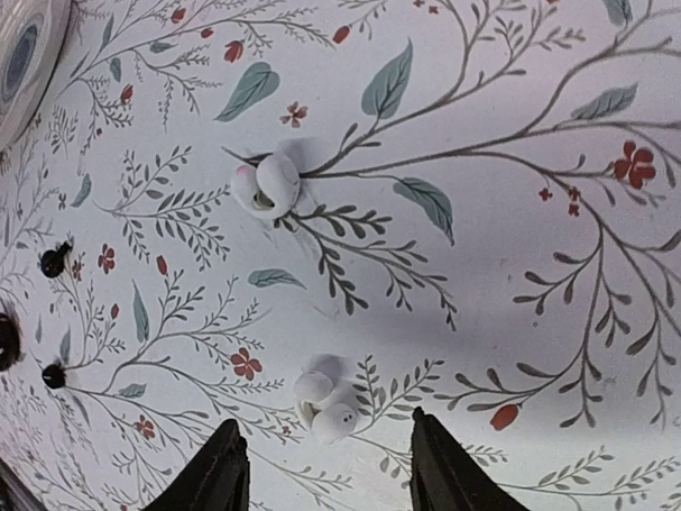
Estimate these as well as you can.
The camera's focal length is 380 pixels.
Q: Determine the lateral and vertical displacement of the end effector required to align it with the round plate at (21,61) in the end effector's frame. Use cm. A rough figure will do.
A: Left by 28 centimetres / up by 13 centimetres.
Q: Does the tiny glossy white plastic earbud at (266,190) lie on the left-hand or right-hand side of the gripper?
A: Left.
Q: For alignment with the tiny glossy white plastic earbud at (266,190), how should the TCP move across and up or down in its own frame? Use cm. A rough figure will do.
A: Left by 2 centimetres / up by 5 centimetres.
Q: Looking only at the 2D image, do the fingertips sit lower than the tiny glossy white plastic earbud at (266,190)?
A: Yes.
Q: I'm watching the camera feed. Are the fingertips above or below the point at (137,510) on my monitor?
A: Above.
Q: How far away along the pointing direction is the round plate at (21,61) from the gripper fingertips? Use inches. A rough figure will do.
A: 9 inches.
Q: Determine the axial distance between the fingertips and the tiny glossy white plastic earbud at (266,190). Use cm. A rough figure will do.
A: 7 centimetres.
